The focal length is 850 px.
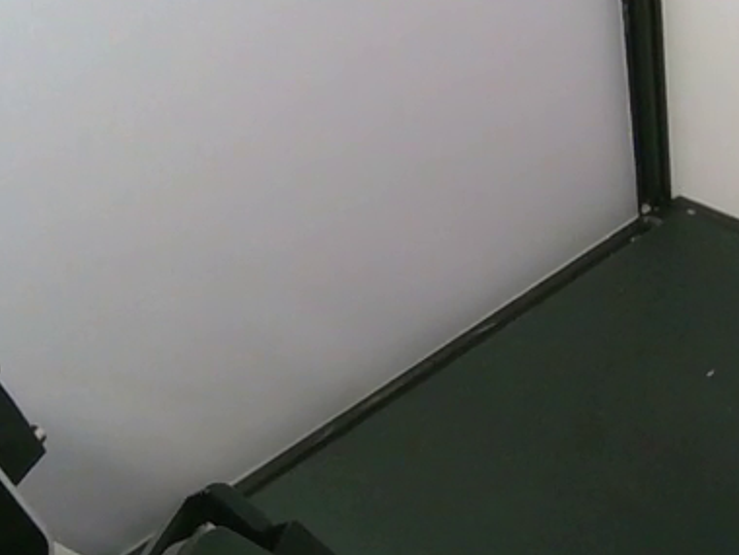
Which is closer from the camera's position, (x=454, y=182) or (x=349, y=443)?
(x=349, y=443)

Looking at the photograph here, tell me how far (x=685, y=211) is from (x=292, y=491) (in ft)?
1.679

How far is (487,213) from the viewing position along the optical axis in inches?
33.35

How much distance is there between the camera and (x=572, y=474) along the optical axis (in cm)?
65.0

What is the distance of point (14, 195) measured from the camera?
60.9 cm

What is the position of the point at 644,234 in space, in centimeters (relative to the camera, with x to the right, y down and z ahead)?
(29.5, -4.6, 87.6)

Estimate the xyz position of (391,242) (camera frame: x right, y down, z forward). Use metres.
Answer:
(0.024, -0.033, 0.798)

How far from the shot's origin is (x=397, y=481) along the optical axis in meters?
0.694

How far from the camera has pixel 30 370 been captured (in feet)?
2.176

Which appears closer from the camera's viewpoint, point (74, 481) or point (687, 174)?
point (74, 481)

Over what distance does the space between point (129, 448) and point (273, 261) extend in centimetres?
19.8

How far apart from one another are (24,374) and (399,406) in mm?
308

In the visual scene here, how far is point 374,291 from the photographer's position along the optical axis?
0.810 metres

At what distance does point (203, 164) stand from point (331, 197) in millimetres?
122

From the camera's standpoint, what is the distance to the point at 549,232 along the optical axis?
906 millimetres

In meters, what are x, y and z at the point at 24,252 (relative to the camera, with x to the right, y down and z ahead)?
(-0.244, -0.018, 0.628)

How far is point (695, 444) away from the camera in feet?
2.091

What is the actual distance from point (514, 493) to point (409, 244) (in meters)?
0.267

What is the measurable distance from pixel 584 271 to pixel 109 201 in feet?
1.542

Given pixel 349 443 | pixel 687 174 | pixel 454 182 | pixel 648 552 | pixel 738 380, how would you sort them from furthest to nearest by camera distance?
pixel 687 174
pixel 454 182
pixel 349 443
pixel 738 380
pixel 648 552

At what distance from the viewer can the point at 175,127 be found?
0.650 meters

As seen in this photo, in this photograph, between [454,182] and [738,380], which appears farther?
[454,182]

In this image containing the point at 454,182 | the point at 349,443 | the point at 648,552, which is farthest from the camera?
the point at 454,182
